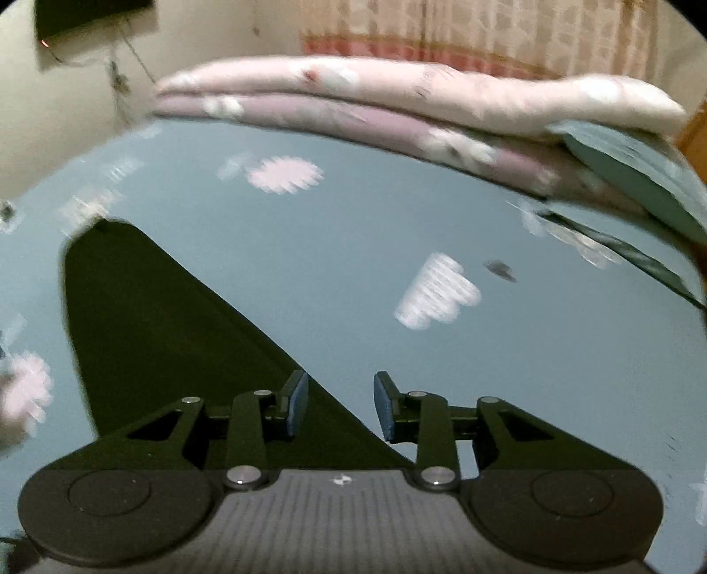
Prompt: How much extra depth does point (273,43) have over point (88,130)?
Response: 72.8 centimeters.

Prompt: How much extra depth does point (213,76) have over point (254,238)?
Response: 44.7 centimeters.

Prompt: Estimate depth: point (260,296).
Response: 39.2 centimeters.

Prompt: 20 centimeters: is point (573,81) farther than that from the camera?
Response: Yep.

